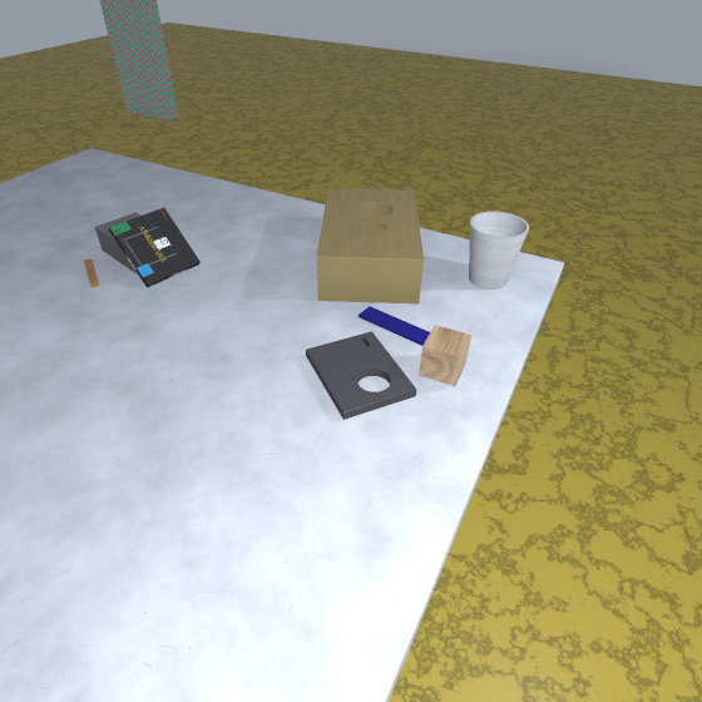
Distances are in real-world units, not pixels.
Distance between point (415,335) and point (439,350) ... 82 mm
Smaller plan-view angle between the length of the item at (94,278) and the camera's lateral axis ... 62°
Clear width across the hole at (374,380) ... 35 mm
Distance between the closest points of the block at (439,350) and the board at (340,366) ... 19 mm
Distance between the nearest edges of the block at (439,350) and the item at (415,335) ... 6 mm
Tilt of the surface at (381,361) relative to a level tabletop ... 0°
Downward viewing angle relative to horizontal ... 40°
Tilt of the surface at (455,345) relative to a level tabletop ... 0°
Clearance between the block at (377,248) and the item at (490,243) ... 63 mm
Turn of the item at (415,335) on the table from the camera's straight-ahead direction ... 54°
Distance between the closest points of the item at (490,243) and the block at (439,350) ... 150 mm
